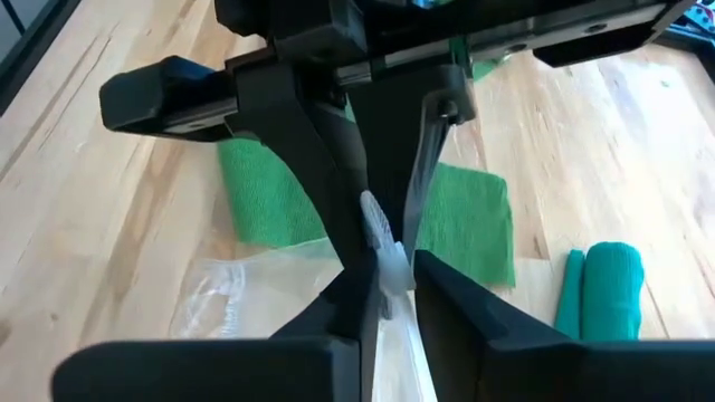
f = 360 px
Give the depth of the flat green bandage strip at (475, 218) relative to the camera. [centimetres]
28.8
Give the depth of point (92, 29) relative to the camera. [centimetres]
29.2
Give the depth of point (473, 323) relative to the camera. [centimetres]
6.4
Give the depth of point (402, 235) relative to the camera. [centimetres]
11.3
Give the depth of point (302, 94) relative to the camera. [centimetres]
10.8
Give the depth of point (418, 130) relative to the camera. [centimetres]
10.1
